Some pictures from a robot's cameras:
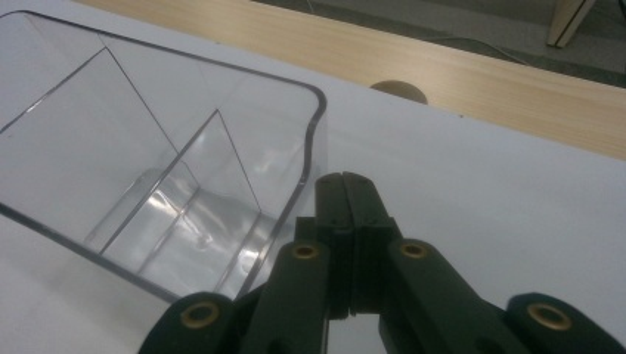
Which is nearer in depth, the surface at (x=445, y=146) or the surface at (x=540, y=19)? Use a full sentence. In this photo, of the surface at (x=445, y=146) and the surface at (x=540, y=19), the one closer to the camera is the surface at (x=445, y=146).
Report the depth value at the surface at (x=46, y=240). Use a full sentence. From the viewpoint of this photo, the surface at (x=46, y=240) is 18.0cm away.
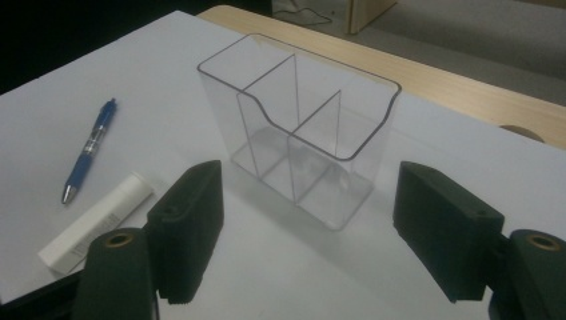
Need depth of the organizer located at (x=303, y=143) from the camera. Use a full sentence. In camera coordinates, the organizer located at (x=303, y=143) has a depth of 17.1cm.
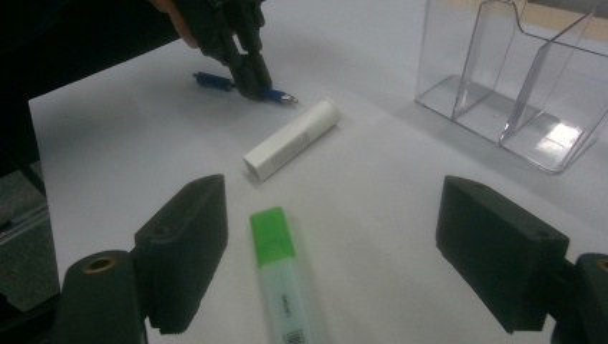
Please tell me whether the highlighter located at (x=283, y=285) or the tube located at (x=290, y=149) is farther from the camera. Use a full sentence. Of the highlighter located at (x=283, y=285) and the tube located at (x=290, y=149), the camera is farther from the tube.
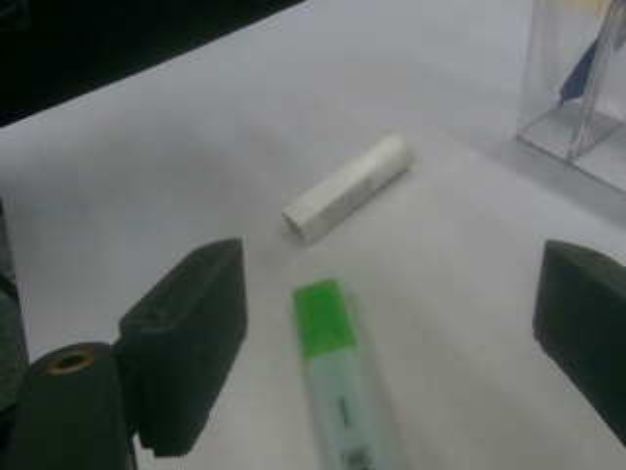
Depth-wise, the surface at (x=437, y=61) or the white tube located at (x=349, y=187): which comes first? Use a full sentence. In this photo, of the surface at (x=437, y=61) and the white tube located at (x=349, y=187), the one closer to the camera is the white tube located at (x=349, y=187).
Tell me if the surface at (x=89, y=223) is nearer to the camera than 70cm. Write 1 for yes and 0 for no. 1
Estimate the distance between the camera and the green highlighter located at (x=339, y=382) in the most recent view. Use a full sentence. The green highlighter located at (x=339, y=382) in the most recent view appears at a camera distance of 17.7cm.
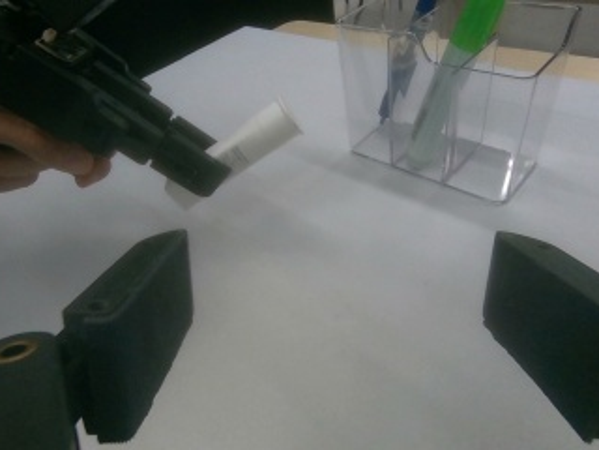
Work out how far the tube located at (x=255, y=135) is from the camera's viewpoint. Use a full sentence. From the look of it, the tube located at (x=255, y=135) is 24.3cm from the camera.
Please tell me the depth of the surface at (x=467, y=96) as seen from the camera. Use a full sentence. The surface at (x=467, y=96) sits 22.8cm from the camera.
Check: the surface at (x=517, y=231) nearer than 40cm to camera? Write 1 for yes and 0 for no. 1
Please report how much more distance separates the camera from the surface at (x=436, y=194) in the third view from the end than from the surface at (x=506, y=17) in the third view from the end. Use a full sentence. The additional distance from the camera to the surface at (x=436, y=194) in the third view from the end, beyond the surface at (x=506, y=17) in the third view from the end, is 3.7cm.
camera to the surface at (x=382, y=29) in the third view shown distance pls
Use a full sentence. From where the picture was taken, the surface at (x=382, y=29) in the third view shown is about 38.4cm away.
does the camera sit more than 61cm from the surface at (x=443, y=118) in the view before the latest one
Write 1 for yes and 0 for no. 0
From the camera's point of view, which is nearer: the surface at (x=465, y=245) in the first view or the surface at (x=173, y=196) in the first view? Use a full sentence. Comparing the surface at (x=465, y=245) in the first view with the surface at (x=173, y=196) in the first view, the nearer to the camera is the surface at (x=465, y=245) in the first view.
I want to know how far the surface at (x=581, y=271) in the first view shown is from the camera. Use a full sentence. Measured from the camera, the surface at (x=581, y=271) in the first view shown is 15.3cm away.
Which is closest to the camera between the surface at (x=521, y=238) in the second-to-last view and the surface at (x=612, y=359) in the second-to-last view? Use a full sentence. Between the surface at (x=521, y=238) in the second-to-last view and the surface at (x=612, y=359) in the second-to-last view, the one more in the foreground is the surface at (x=612, y=359) in the second-to-last view.
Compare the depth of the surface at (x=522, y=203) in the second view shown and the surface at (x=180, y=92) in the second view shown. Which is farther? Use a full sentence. Measured from the camera, the farther of the surface at (x=522, y=203) in the second view shown and the surface at (x=180, y=92) in the second view shown is the surface at (x=180, y=92) in the second view shown.
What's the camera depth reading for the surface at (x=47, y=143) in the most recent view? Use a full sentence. The camera depth at the surface at (x=47, y=143) in the most recent view is 20.3cm.
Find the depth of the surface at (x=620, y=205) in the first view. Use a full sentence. The estimated depth of the surface at (x=620, y=205) in the first view from the camera is 17.0cm.
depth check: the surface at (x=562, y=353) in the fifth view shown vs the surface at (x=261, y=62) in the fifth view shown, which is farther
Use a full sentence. Out of the surface at (x=562, y=353) in the fifth view shown and the surface at (x=261, y=62) in the fifth view shown, the one further from the camera is the surface at (x=261, y=62) in the fifth view shown.
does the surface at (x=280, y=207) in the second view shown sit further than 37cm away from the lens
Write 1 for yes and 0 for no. 0
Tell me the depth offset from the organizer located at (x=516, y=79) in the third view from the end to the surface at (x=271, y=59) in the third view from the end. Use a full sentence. The surface at (x=271, y=59) in the third view from the end is more remote from the camera than the organizer located at (x=516, y=79) in the third view from the end by 17.8cm.
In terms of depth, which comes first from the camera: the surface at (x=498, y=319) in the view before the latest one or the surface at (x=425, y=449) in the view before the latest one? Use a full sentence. Depth-wise, of the surface at (x=498, y=319) in the view before the latest one and the surface at (x=425, y=449) in the view before the latest one, the nearer is the surface at (x=425, y=449) in the view before the latest one.
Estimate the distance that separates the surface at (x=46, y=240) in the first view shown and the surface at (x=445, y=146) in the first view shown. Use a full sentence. A straight line from the surface at (x=46, y=240) in the first view shown to the surface at (x=445, y=146) in the first view shown would be 24.0cm long.
